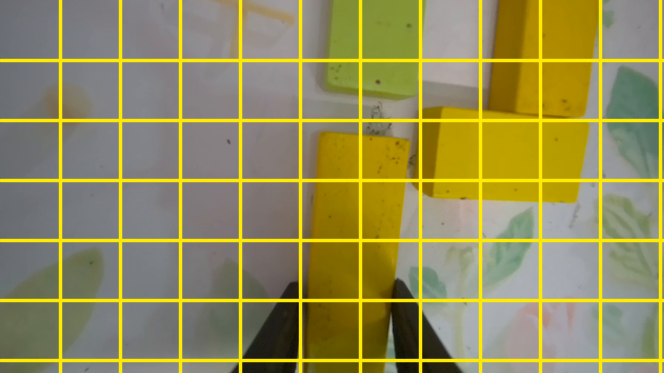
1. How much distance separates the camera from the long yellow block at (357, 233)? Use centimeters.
8.4 cm
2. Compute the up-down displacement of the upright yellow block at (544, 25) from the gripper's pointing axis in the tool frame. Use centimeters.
up by 8.7 cm
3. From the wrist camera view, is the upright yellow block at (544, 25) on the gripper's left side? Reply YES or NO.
NO
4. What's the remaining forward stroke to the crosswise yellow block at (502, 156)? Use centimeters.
1.7 cm
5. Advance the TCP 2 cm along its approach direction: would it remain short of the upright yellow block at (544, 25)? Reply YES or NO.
YES
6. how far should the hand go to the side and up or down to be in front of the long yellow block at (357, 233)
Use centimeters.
right by 0.3 cm / up by 2.9 cm
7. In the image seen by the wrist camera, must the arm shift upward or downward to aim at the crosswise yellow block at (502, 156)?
up
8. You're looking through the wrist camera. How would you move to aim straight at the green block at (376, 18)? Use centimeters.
right by 0.8 cm / up by 8.9 cm
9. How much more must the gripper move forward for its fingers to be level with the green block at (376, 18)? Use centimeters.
2.5 cm
